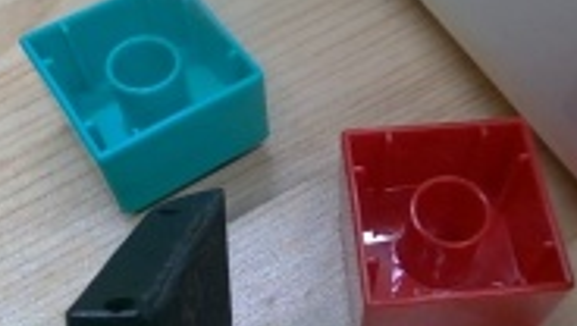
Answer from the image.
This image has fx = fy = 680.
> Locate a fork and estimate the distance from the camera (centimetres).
I can't spot any fork.
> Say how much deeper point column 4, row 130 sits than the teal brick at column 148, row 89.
2.3 centimeters
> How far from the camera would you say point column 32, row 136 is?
14.2 centimeters
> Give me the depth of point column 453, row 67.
14.9 centimeters
